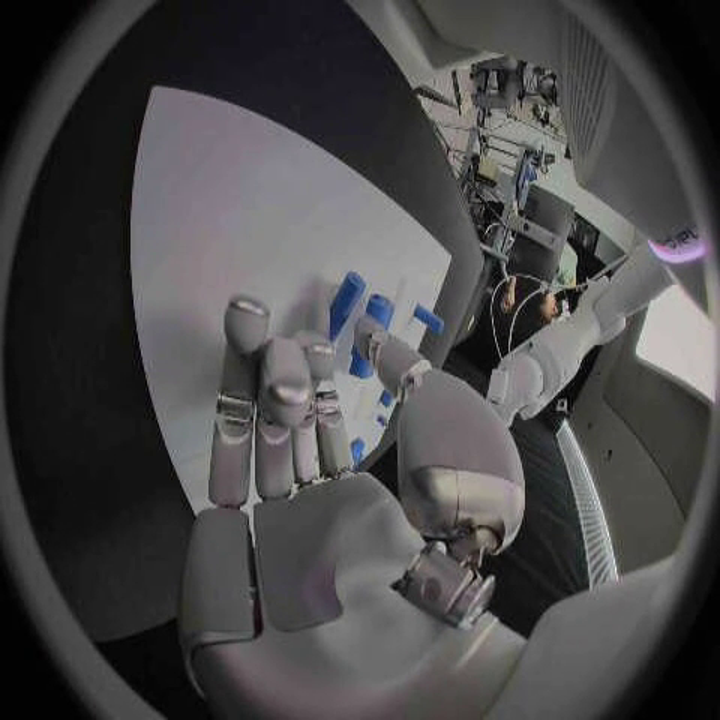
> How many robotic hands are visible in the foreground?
There is one robotic hand in the foreground.
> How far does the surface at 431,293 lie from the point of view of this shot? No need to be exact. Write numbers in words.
Thirty-one centimetres
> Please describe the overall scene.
A grey robotic hand with jointed fingers reaches over a white surface on which several blue objects rest. A light-coloured robotic arm is visible to the right, and a cluttered area with equipment and cables lies in the background. The view is circular and distorted, with dark edges around the frame.
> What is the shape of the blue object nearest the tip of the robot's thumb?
It is elongated and roughly cylindrical.
